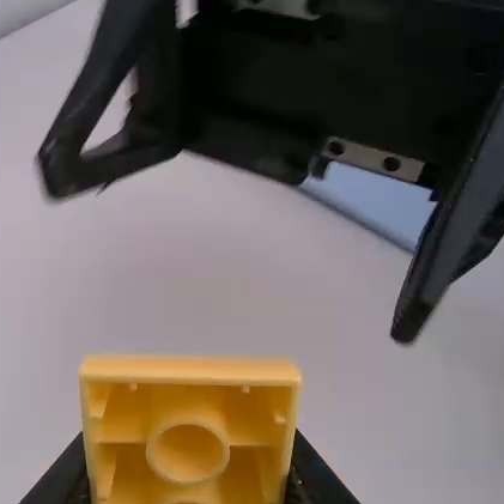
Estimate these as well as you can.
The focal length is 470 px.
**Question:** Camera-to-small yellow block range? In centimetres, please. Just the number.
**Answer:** 7.9

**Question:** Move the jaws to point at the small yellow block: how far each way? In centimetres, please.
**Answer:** right by 0.0 / up by 1.4

